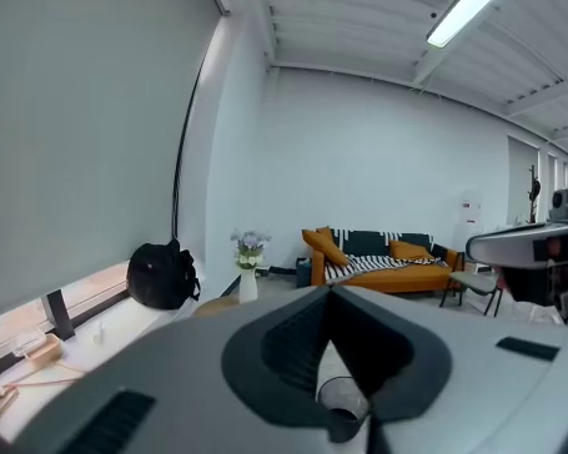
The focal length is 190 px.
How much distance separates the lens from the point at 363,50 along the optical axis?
1588mm

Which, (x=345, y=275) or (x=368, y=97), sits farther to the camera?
(x=368, y=97)

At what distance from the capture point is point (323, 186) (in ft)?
7.406

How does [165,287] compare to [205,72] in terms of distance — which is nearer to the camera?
[165,287]

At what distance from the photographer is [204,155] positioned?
1316mm

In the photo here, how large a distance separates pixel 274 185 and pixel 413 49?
245.9 centimetres

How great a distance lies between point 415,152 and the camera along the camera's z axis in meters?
1.986

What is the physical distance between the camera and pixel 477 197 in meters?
1.755

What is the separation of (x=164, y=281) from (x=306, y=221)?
1710 millimetres

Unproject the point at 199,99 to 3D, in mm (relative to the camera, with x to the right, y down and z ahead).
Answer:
(-702, -949, 1247)

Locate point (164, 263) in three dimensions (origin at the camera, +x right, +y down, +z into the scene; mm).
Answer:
(-657, 212, 1001)

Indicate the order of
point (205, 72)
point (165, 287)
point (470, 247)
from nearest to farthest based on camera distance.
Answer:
point (470, 247), point (165, 287), point (205, 72)

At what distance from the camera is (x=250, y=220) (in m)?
2.461

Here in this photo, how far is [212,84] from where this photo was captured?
1213mm

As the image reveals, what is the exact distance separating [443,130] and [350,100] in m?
1.470

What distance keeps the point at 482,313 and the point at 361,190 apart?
2007mm

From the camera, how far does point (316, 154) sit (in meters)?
2.197

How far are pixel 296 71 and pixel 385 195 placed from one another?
2.080 metres

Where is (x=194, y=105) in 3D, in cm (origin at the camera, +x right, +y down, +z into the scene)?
(-73.8, -90.1, 126.1)

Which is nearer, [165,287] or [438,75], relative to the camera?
[165,287]

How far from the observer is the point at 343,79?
1963 mm

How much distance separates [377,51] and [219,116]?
2108 millimetres

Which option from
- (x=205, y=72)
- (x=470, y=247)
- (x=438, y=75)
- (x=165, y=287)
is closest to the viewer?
(x=470, y=247)
